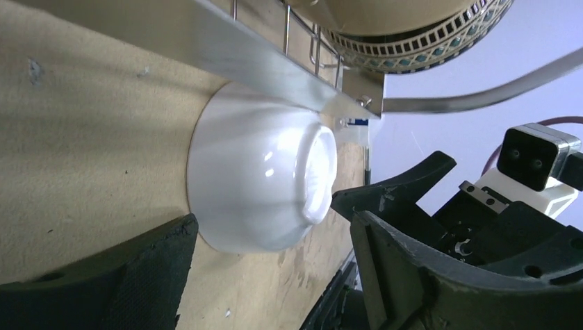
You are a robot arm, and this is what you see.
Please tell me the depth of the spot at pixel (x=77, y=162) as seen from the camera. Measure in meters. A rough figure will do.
0.10 m.

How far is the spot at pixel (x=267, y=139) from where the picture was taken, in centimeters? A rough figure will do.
14 cm.

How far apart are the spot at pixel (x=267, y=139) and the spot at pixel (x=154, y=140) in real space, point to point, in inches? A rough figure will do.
2 in.

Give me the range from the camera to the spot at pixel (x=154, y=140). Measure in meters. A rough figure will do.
0.13 m.

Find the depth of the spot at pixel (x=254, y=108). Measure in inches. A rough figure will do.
6 in.

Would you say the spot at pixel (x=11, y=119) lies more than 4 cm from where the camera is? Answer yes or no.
Yes.

